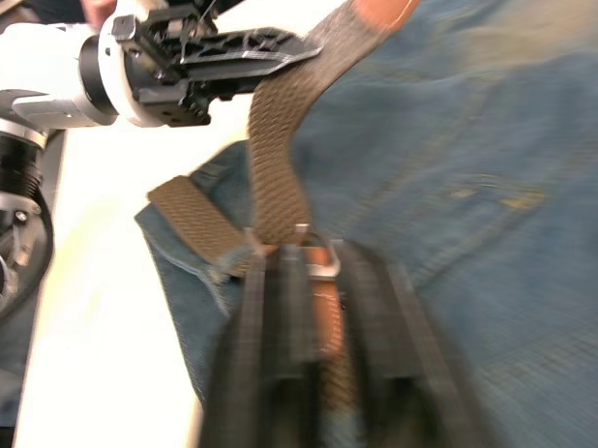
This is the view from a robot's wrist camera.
1. From where the camera sits, does pixel (60, 357) lie nearer than pixel (333, 301)? Yes or no?
No.
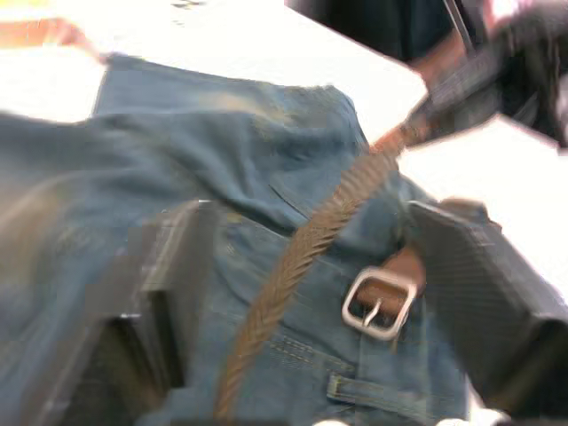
2. From where the camera sits, does pixel (462, 275) lie nearer than pixel (303, 327)? Yes or no?
Yes.
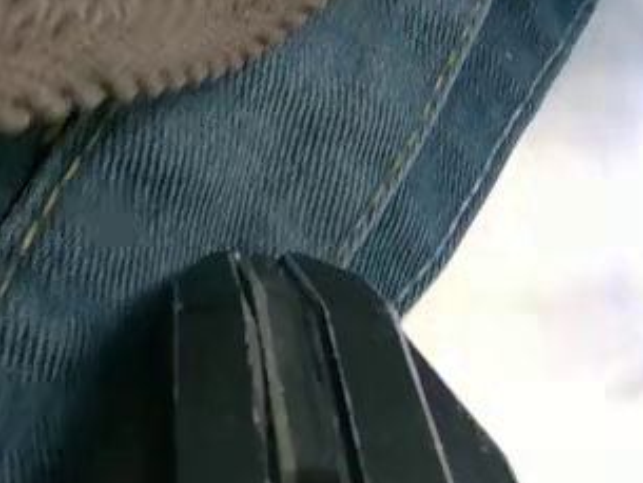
3. From where the camera sits, does pixel (146, 58) lie nearer than pixel (332, 17)? Yes or no?
Yes.
